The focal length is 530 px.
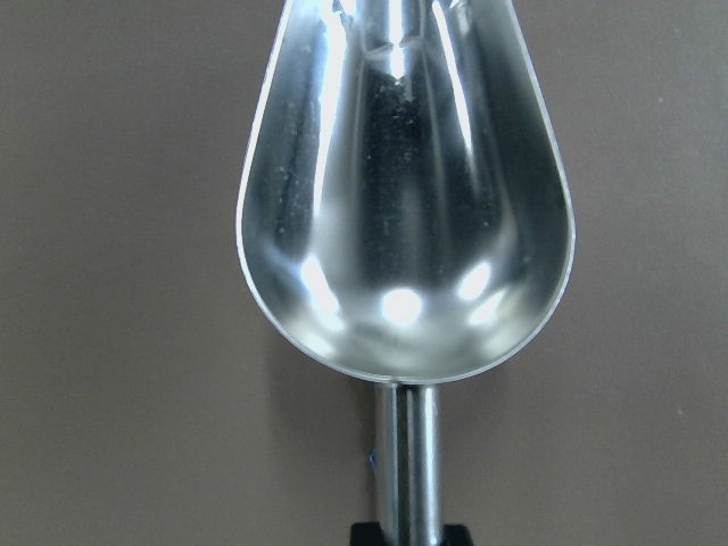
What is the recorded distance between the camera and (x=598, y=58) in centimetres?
22.3

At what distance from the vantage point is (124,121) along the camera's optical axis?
23.7 centimetres

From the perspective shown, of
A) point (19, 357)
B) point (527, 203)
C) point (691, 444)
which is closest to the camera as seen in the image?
point (527, 203)

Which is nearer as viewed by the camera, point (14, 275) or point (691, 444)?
point (691, 444)

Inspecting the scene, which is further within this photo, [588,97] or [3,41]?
[3,41]

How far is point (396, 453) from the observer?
165mm

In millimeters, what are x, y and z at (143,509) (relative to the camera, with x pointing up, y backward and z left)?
(-103, -227, 96)

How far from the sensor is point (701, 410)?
214 millimetres

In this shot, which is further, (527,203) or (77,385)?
(77,385)

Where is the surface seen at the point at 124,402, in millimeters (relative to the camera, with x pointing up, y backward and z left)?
(-57, -230, 105)

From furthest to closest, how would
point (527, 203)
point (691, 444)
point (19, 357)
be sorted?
1. point (19, 357)
2. point (691, 444)
3. point (527, 203)

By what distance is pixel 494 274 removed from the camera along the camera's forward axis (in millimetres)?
174

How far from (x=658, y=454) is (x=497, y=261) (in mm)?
115

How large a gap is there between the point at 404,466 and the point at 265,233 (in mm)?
86

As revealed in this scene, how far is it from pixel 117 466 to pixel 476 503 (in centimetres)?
15.4

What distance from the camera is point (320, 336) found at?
0.538 ft

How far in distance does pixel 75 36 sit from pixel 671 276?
28.3 cm

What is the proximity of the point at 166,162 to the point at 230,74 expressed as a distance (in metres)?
0.048

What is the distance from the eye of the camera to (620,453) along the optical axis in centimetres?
21.5

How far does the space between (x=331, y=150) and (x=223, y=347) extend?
0.333ft

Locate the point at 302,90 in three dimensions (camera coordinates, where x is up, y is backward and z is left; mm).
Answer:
(62, -180, 22)

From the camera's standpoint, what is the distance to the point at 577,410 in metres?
0.217

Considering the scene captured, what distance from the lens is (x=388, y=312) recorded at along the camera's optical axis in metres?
0.170
